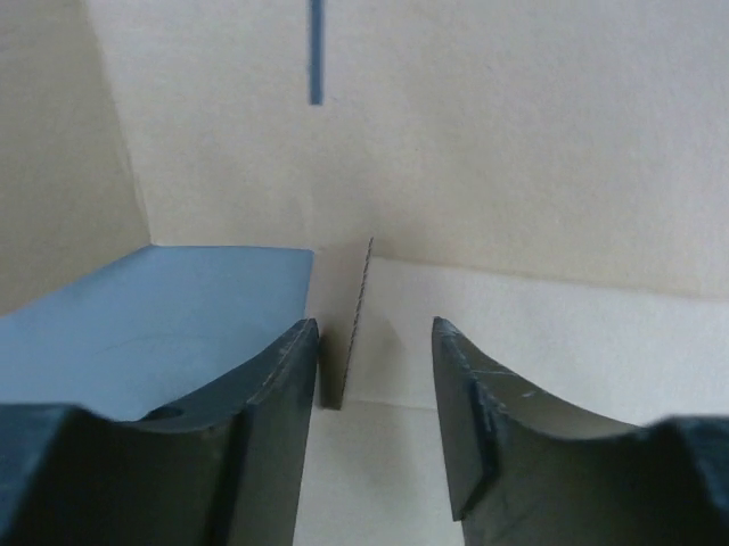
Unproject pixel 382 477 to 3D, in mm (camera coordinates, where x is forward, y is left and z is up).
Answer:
(170, -5, -78)

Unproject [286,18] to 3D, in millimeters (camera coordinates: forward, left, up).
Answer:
(199, 38, 115)

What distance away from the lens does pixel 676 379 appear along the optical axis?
17.9 cm

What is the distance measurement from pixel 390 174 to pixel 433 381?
0.087 meters

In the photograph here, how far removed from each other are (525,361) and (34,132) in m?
0.227

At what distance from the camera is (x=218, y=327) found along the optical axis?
0.178 metres

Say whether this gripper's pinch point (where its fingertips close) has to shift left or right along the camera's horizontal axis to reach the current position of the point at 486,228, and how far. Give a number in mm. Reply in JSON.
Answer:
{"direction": "right", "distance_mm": 48}

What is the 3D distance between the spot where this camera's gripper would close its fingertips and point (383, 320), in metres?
0.031

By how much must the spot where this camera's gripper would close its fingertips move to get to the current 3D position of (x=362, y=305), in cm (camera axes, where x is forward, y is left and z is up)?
(3.1, 0.4, 0.6)

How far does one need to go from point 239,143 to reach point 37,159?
0.085 m

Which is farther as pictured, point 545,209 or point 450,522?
point 545,209

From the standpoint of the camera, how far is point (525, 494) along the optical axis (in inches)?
2.44

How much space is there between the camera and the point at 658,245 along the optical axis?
0.616ft

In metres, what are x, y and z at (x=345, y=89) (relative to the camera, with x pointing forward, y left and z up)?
(0.194, 0.011, 0.081)

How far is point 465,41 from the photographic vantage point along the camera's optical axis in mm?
197

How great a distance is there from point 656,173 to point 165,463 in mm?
215

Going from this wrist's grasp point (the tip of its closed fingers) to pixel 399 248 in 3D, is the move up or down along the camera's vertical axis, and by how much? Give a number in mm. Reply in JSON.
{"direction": "up", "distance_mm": 30}

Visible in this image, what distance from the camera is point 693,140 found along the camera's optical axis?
0.191m

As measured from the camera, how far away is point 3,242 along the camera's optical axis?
0.178m

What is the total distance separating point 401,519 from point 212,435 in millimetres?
132

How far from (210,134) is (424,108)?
0.093 m

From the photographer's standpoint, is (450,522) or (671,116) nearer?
(450,522)

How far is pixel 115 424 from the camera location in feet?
0.135

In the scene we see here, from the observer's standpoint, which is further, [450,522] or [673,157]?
[673,157]

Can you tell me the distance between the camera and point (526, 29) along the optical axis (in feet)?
0.637
